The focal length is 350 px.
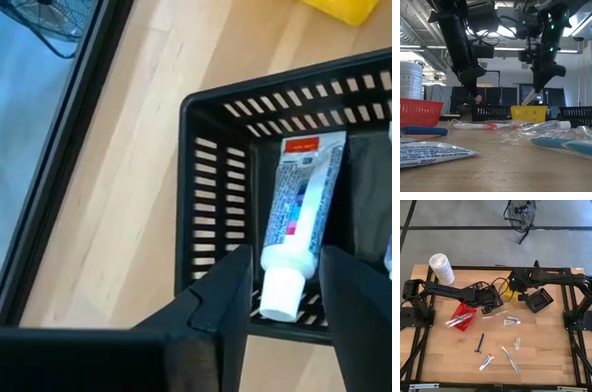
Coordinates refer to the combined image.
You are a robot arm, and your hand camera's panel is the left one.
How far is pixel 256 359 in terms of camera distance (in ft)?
0.656

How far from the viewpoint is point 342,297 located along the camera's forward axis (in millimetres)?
80

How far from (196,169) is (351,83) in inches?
3.31

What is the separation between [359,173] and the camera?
175 mm

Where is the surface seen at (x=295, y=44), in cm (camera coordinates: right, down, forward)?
(6.0, -9.2, 20.6)

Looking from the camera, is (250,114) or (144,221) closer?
(250,114)

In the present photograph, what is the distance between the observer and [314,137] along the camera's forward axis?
187 mm

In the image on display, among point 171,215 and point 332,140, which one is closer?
point 332,140

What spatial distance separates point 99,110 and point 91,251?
0.377ft

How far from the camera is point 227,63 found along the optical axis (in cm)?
23.5

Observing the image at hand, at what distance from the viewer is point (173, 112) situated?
0.258 meters

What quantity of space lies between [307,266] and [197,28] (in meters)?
0.191

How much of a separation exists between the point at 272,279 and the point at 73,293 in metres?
0.210

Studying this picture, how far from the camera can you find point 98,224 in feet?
0.961

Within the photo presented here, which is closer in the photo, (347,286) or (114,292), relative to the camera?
(347,286)

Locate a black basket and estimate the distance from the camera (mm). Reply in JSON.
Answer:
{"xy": [216, 163], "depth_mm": 193}

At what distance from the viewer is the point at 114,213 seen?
284 millimetres

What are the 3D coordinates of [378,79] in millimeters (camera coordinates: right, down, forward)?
(75, -49, 136)
